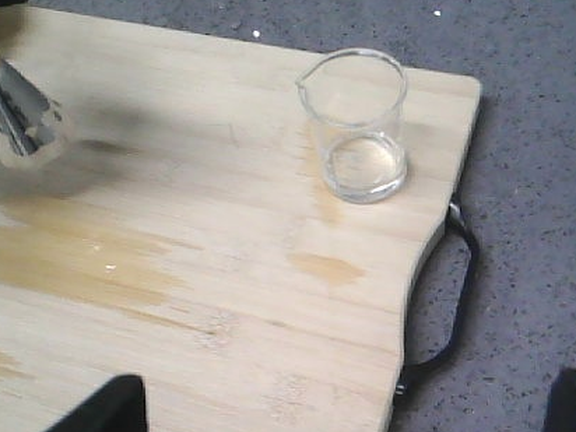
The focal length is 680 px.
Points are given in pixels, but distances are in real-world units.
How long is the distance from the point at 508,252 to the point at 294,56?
0.173m

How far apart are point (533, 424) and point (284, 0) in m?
0.321

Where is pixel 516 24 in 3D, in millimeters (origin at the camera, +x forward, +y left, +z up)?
(427, -145, 122)

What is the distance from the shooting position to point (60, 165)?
384mm

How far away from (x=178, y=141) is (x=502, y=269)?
7.31 inches

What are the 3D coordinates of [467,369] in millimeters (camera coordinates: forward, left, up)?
(297, -80, -68)

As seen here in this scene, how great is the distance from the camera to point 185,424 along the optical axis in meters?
0.284

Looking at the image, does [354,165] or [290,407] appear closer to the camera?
[290,407]

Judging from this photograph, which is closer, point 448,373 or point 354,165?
point 448,373

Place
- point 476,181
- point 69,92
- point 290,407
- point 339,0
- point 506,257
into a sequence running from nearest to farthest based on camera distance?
1. point 290,407
2. point 506,257
3. point 476,181
4. point 69,92
5. point 339,0

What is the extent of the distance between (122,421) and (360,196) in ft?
0.811

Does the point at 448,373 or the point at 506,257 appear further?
the point at 506,257

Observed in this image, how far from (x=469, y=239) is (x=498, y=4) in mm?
193

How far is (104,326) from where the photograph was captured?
31.9 centimetres

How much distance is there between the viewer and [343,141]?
334 millimetres

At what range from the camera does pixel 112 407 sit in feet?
0.329

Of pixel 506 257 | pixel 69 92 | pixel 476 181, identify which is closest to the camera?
pixel 506 257

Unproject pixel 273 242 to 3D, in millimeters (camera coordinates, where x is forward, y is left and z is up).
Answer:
(333, 7, -13)

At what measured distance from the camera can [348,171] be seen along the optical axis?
1.123 ft

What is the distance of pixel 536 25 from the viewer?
1.391ft

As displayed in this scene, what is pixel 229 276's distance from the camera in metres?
0.325

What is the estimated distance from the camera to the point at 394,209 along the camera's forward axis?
0.334 metres

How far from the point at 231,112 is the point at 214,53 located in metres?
0.052
